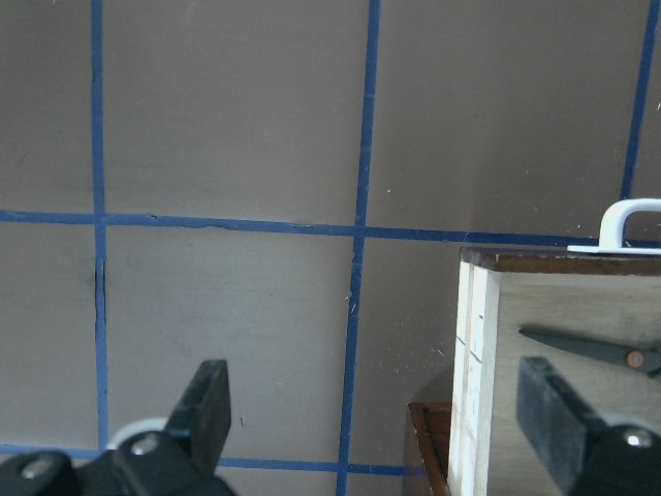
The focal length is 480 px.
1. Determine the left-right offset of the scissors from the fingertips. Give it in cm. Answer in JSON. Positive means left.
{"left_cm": -19.6}
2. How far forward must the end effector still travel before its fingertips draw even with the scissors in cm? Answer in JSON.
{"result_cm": 16.6}
